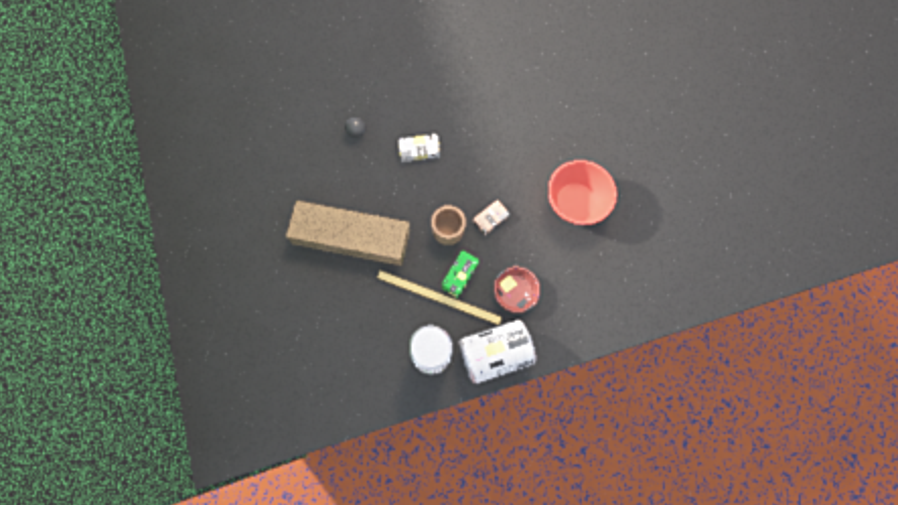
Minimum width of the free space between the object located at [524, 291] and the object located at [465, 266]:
4.2 cm
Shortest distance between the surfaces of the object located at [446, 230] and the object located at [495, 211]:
2.0 cm
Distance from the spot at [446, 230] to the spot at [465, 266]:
8.9 cm
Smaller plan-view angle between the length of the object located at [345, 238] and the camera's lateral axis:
11 degrees
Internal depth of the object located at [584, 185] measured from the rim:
5.2 cm
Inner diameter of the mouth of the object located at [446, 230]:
4.9 cm
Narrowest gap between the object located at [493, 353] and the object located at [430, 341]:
1.7 cm
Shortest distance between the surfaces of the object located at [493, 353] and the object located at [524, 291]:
1.8 cm
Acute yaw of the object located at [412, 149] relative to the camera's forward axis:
78 degrees
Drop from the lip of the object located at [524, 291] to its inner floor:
2.1 cm
